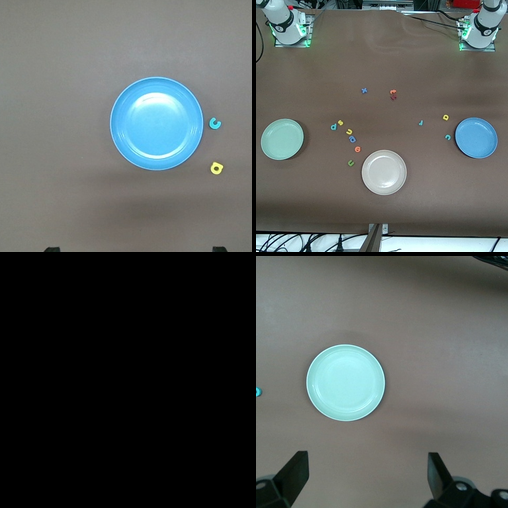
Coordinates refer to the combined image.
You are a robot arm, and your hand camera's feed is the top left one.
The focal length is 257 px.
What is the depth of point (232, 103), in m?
0.555
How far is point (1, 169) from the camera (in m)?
0.600
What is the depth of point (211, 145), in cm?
57.4
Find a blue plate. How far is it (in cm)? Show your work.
Position in the image: (155, 122)
Edges: (110, 123), (204, 123)
Apparent size = 204 - 110 = 94 px
Physical size ≈ 20.1 cm
Depth = focal length · physical size / apparent size = 257 · 20.1 / 94 = 55.0 cm
